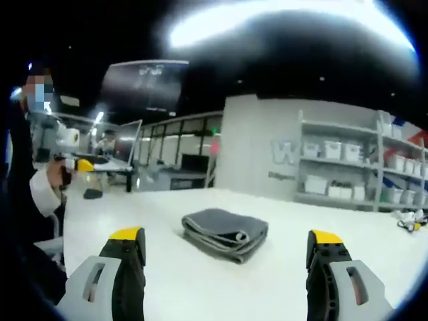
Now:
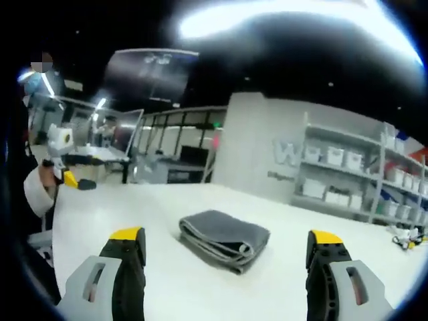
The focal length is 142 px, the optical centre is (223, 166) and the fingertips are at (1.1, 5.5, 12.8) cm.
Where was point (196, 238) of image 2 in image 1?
[198, 233]
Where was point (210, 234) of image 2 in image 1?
[210, 227]
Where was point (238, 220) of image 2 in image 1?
[236, 214]
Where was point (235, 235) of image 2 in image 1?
[233, 227]
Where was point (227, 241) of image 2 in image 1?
[226, 233]
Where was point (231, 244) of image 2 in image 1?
[230, 235]
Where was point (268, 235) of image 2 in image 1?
[267, 227]
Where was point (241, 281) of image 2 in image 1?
[242, 271]
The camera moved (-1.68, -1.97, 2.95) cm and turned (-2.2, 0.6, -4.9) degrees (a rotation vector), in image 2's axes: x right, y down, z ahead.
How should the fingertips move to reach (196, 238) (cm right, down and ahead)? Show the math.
Match in image 1: (198, 233)
Lens distortion: too large to triangulate
Depth by eye: about 28.5 cm
Right of the camera: about -6.1 cm
Down from the camera: about 16.0 cm
Offset = (right, down, depth) - fingertips = (-6.1, 16.0, 28.5) - (1.1, 5.5, 12.8) = (-7.2, 10.5, 15.7) cm
Between the fingers? no
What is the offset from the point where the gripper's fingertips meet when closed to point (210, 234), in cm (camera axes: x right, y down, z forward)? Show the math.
Match in image 1: (210, 227)
Lens distortion: small
Without the rotation = (210, 227) rotated by (2.2, -0.6, 4.9) degrees = (204, 219)
Shift in y = 219 - 234 = -15 px
Pixels from centre = 219 - 166 = 53 px
Depth = (focal length * move down - pixels from centre * move ahead) / shift = (142 * (-1.97) - 53 * 2.95) / (-15) = (-279.74 - 156.35) / (-15) = -436.09 / (-15) = 29.1 cm
Right of the camera: about -2.9 cm
Down from the camera: about 15.1 cm
Offset = (right, down, depth) - fingertips = (-2.9, 15.1, 29.1) - (1.1, 5.5, 12.8) = (-4.0, 9.6, 16.3) cm
Between the fingers? no
